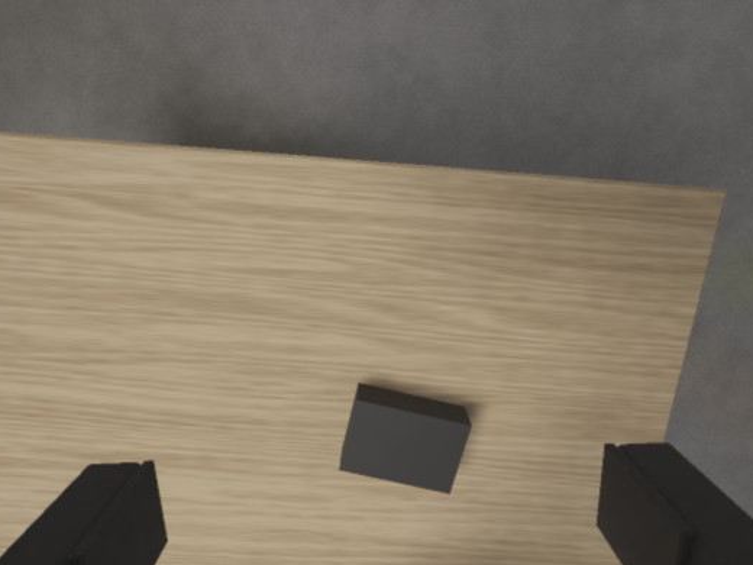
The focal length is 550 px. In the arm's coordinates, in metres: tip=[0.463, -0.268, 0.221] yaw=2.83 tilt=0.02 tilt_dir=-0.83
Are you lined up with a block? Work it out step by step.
Block: pixel (404, 438)
Going straight down, the gripper lands at: (379, 284)
Offset right in the image ≈ 0.013 m
Offset up in the image ≈ -0.097 m
Image right, in the arm's axes = (cos(yaw), sin(yaw)) = (cos(2.83), sin(2.83)) = (-0.952, 0.307)
Image up, in the arm's axes = (-sin(yaw), cos(yaw)) = (-0.307, -0.952)
Move = offset right × image right + offset up × image up = 0.013 × (-0.952, 0.307) + (-0.097) × (-0.307, -0.952) = (0.017, 0.096) m
New position = tip + move = (0.463, -0.268) + (0.017, 0.096) = (0.480, -0.172) m
Distance to move = √(0.017² + 0.096²) = 0.097 m
Lined up (within 0.02 m)? 0.097 ≥ 0.02, so no
